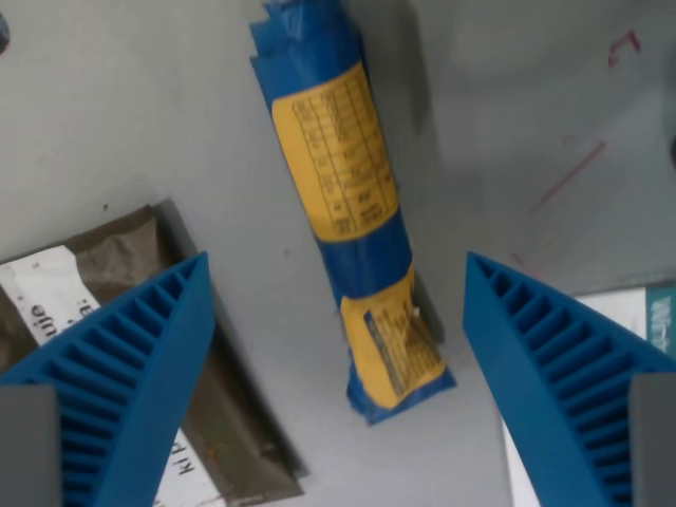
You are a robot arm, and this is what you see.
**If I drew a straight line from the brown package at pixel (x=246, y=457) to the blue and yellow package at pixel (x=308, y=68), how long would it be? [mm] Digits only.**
175

